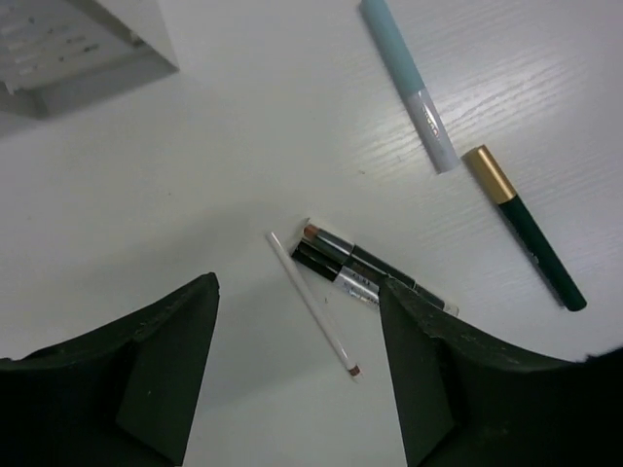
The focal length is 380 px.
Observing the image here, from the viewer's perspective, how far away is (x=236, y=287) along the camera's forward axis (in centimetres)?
27.3

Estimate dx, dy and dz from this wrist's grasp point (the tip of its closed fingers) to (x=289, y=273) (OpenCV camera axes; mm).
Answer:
(-11, 10, 121)

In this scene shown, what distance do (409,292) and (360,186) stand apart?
0.488 feet

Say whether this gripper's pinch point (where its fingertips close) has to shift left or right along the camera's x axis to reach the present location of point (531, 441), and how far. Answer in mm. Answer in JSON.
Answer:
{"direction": "right", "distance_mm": 36}

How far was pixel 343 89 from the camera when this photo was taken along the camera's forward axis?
0.831 ft

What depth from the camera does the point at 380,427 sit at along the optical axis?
28.2 cm

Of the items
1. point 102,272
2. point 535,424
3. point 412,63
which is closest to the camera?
point 535,424

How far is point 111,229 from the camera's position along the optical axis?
0.270 m

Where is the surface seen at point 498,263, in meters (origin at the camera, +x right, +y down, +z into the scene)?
(0.128, 0.020, 0.265)

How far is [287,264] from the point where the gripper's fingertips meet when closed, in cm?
12.1

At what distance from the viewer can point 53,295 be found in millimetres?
277

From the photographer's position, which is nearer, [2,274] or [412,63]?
[412,63]

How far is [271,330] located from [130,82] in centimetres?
19.7

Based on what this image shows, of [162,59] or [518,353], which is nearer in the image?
[518,353]

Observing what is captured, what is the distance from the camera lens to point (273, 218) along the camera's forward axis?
0.266 metres

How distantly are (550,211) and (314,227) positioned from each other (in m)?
0.162

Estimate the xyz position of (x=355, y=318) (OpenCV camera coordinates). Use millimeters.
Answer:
(29, 61, 273)

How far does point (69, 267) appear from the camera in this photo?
27.4cm

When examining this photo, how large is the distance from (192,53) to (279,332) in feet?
0.660

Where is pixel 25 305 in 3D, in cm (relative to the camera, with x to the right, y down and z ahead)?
(-21.4, 5.3, 27.9)

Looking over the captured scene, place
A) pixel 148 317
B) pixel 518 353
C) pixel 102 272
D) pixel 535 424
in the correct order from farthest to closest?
pixel 102 272
pixel 148 317
pixel 518 353
pixel 535 424

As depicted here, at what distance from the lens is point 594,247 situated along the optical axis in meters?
0.261

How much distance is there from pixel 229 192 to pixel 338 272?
0.306ft

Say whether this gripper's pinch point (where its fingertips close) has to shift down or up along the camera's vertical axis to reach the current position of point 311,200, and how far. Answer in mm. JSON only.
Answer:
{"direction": "up", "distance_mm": 41}

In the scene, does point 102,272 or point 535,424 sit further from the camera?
point 102,272

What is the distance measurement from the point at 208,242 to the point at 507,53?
0.237 metres

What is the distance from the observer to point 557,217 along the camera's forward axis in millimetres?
259
